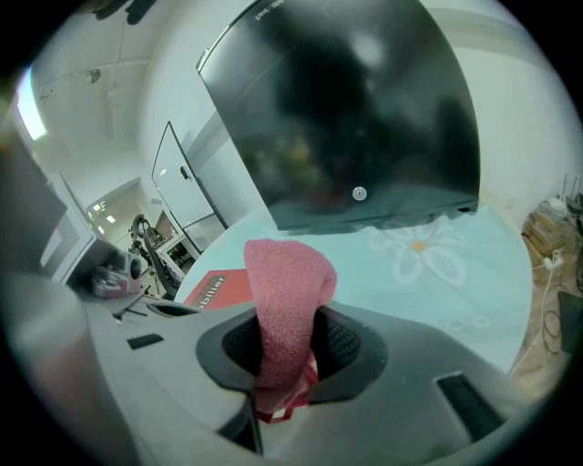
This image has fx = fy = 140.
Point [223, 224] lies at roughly 1.059 m from the camera.
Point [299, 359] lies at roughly 0.066 m from the camera.
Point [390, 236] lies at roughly 0.186 m from the camera.
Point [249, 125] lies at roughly 0.201 m from the camera.
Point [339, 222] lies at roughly 0.235 m from the camera.
